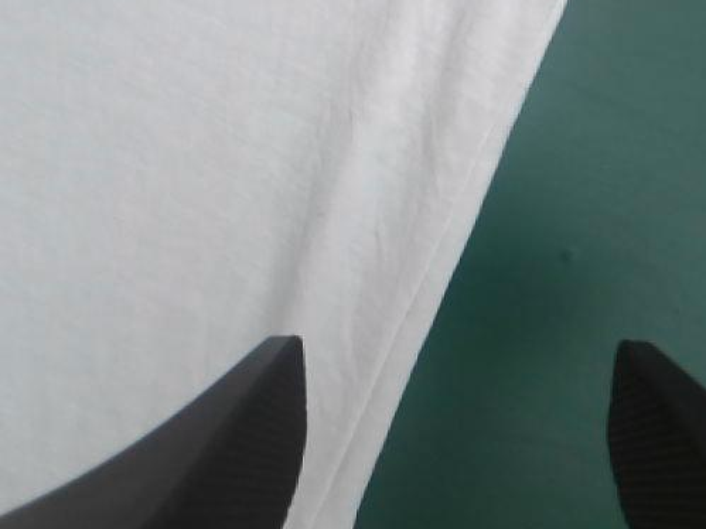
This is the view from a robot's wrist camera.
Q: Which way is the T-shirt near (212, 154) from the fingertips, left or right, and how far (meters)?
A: Best guess: 0.076 m to the left.
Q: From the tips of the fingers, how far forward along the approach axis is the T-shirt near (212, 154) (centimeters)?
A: I'd say 10.6 cm.
